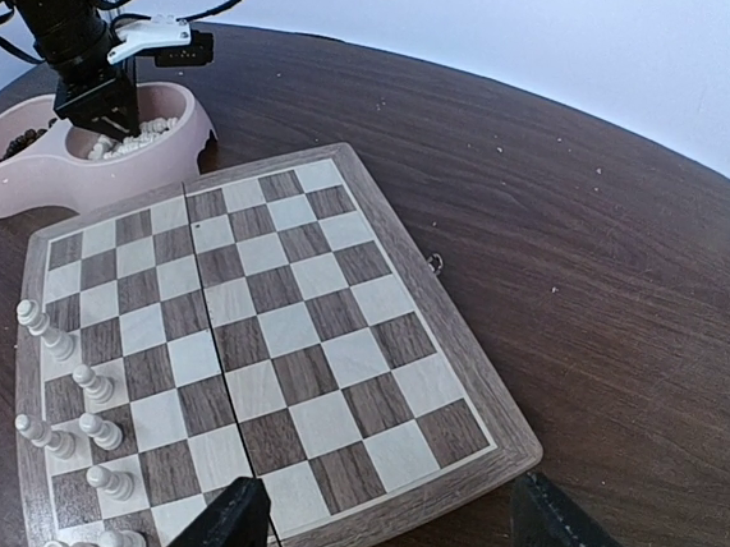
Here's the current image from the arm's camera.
Could you check if the board @ x=287, y=335 is closer to the camera than 0.54 m?
Yes
which is nearer, the point at x=164, y=40 or the point at x=368, y=426
Reply in plain English.
the point at x=368, y=426
Distance, the board @ x=287, y=335 to the point at x=469, y=338? No need to be exact. Reply in plain English.
They're about 0.11 m apart.
